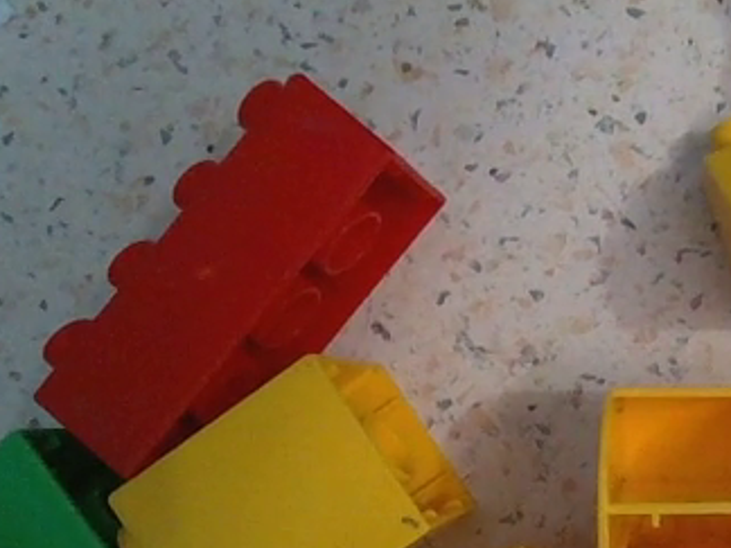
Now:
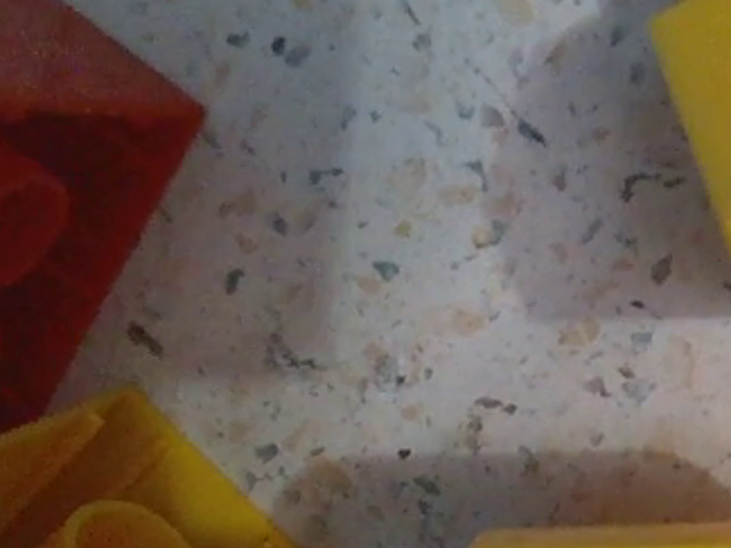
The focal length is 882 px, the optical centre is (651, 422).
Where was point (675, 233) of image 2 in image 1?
[704, 281]
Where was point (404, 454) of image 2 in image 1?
[532, 408]
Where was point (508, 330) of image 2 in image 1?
[604, 333]
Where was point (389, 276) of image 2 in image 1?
[537, 298]
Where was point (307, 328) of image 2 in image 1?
[483, 327]
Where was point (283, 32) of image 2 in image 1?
[496, 165]
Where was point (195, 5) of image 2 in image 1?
[450, 149]
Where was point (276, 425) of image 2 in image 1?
[453, 387]
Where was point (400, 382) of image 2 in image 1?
[535, 362]
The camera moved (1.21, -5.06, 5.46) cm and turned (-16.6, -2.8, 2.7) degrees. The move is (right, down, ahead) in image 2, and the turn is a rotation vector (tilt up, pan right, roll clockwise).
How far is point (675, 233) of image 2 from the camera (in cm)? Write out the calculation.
Match in image 1: (704, 281)
Lens distortion: small
With the camera's turn undone = (704, 281) rotated by (16.6, 2.8, -2.7) degrees = (741, -7)
Parallax in y = -7 - 233 = -240 px
Pixels from centre = -7 - 422 = -429 px
Depth = (focal length × move down - pixels from centre × move ahead) / parallax = (882 × (-5.06) - (-429) × 5.46) / (-240) = (-4462.92 - (-2342.34)) / (-240) = -2120.58 / (-240) = 8.8 cm
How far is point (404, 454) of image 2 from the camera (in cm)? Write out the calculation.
Match in image 1: (532, 408)
Lens distortion: small
With the camera's turn undone = (532, 408) rotated by (16.6, 2.8, -2.7) degrees = (565, 150)
Parallax in y = 150 - 454 = -304 px
Pixels from centre = 150 - 422 = -272 px
Depth = (focal length × move down - pixels from centre × move ahead) / parallax = (882 × (-5.06) - (-272) × 5.46) / (-304) = (-4462.92 - (-1485.12)) / (-304) = -2977.8 / (-304) = 9.8 cm
